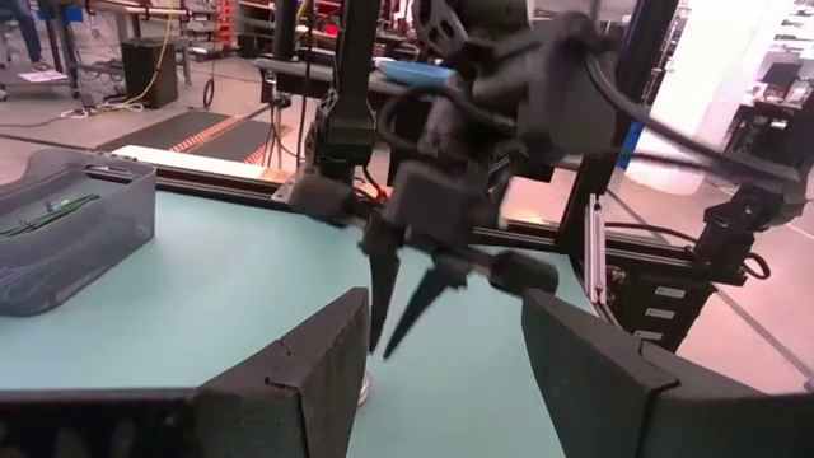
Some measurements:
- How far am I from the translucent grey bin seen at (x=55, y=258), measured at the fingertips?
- 44.6 centimeters
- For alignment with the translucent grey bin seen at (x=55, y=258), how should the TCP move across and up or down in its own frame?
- left by 35.0 centimeters / down by 9.9 centimeters
